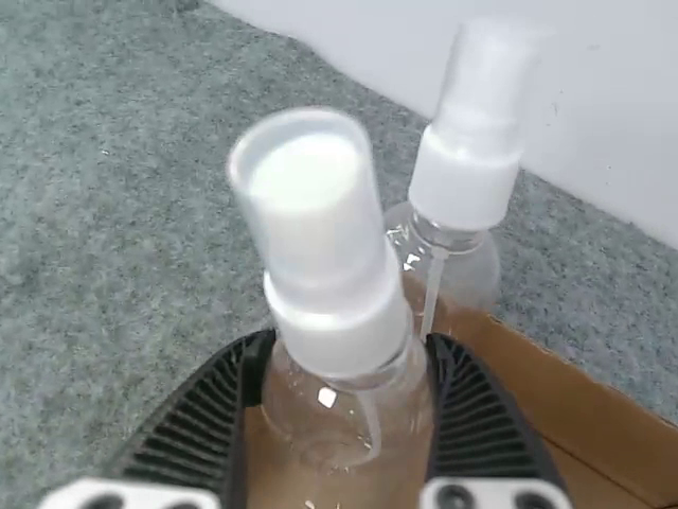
Prompt: Find the depth of the surface at (618,472). Report lengths in millimeters.
Response: approx. 181 millimeters

Prompt: what is distance of the surface at (432,116) to the camera
Report lengths in millimeters.
Response: approx. 305 millimeters

Prompt: Is the surface at (193,402) more than 45 millimeters from where the picture was taken? Yes or no?
Response: yes

Prompt: What's the distance from my viewpoint to the surface at (618,469)? Report lengths in millimeters.
Response: approx. 179 millimeters

